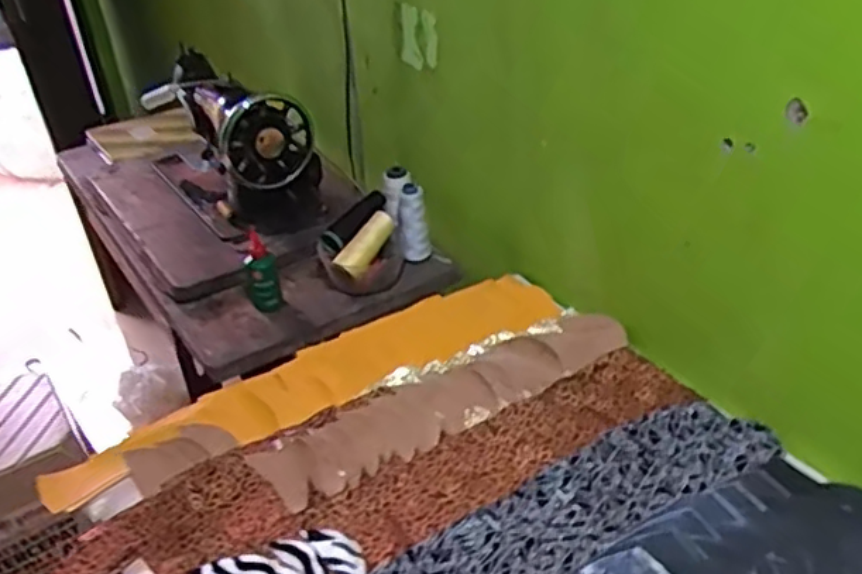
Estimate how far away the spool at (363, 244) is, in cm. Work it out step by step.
Endpoints: (392, 217), (343, 270)
True size ≈ 10.1 cm
Size in the image = √((392 − 343)² + (270 − 217)²) = 72 px
Focal length ≈ 790 px
Depth = focal length × true size ÷ size in the image = 790 × 10.1 ÷ 72 = 110.8 cm
